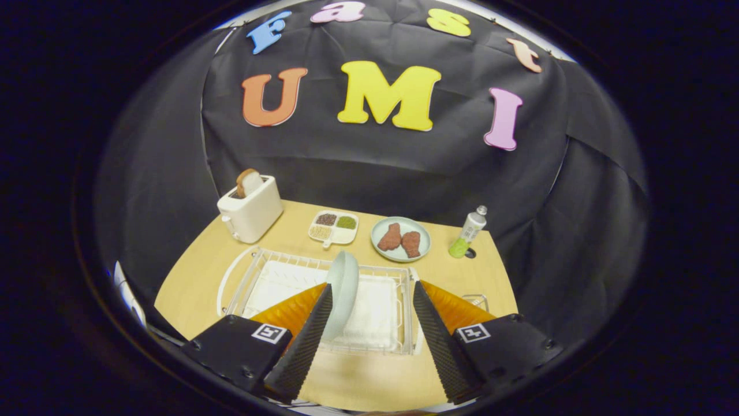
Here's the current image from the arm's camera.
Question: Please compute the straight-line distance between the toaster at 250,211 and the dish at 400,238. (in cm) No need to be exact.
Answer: 46 cm

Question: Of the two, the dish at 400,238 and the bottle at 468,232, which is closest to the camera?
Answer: the bottle

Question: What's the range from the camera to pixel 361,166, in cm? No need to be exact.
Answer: 68 cm

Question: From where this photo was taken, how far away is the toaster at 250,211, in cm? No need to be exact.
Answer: 44 cm

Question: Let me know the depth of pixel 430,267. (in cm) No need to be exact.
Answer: 51 cm

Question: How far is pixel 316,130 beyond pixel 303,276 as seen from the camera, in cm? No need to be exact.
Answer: 18 cm

